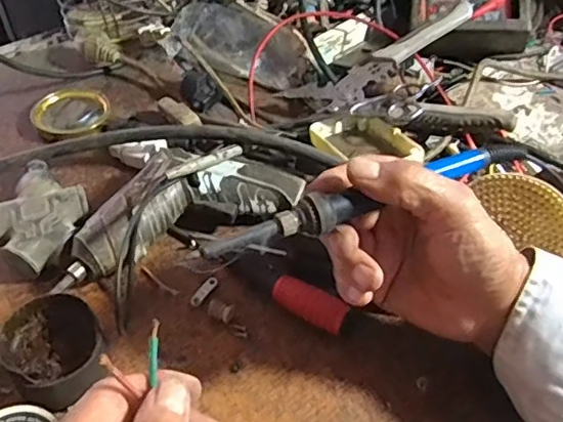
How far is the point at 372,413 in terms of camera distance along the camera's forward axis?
1.161ft

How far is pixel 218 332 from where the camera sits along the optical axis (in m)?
0.39

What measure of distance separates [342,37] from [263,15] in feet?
0.27

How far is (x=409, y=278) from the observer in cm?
34.1

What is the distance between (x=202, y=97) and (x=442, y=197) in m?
0.29

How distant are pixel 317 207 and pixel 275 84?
0.980 feet

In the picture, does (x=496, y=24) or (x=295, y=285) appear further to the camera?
(x=496, y=24)

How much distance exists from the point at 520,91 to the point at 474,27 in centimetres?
7.4

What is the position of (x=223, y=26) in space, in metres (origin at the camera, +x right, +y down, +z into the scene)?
(-0.058, -0.187, 0.579)

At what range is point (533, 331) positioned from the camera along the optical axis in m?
0.31

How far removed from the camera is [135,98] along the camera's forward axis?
55.2 cm

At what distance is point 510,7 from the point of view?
538 mm

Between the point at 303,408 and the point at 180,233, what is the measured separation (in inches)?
6.31

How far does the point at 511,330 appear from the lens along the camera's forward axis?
0.32 metres

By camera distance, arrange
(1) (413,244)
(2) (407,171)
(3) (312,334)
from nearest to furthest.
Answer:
(2) (407,171) → (1) (413,244) → (3) (312,334)

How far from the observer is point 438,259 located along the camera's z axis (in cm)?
31.3

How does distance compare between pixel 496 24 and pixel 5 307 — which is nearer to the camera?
pixel 5 307

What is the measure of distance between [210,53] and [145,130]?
164 mm

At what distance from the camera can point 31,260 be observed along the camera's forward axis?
1.288 feet

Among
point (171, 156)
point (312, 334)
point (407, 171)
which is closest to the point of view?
point (407, 171)

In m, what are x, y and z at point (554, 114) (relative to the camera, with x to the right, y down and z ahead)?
(0.244, -0.087, 0.513)

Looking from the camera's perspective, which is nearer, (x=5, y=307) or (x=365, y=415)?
(x=365, y=415)

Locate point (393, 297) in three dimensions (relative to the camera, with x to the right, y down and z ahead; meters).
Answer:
(0.068, 0.052, 0.347)
